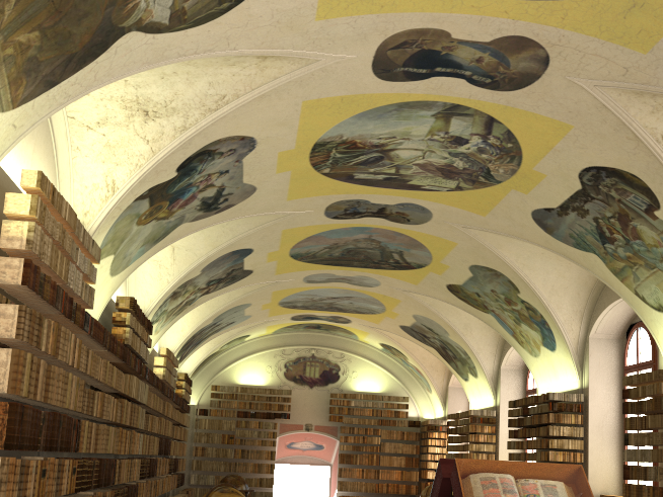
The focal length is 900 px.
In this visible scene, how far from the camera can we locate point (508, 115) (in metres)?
14.3

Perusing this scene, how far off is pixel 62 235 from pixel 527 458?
624 inches

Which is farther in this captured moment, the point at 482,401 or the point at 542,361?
the point at 482,401

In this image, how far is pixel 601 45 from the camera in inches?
459

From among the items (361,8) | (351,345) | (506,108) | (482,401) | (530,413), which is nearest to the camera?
(361,8)

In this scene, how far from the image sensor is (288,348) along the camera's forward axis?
39085 mm

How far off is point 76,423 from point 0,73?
19.0 ft

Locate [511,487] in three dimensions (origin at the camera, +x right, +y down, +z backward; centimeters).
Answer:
(165, 220, -811)

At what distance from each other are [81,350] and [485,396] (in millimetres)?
20448

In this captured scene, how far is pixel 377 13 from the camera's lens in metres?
11.3

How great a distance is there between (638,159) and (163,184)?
7501 mm

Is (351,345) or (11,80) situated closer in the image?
(11,80)

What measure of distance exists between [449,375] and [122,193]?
2576 cm

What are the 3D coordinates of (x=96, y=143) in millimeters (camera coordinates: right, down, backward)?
(-3383, -1512, -13168)

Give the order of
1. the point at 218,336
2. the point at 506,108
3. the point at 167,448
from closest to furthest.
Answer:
the point at 506,108 → the point at 167,448 → the point at 218,336

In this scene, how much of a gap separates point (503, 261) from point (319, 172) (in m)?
6.12

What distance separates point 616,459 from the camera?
70.1 ft

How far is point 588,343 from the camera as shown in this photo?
72.1 ft

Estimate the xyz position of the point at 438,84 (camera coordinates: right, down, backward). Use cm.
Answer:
(160, -244, -1353)

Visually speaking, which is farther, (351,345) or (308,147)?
(351,345)

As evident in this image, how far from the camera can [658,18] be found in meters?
10.8

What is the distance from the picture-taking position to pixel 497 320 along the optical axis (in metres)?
25.4

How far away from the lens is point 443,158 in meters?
16.6
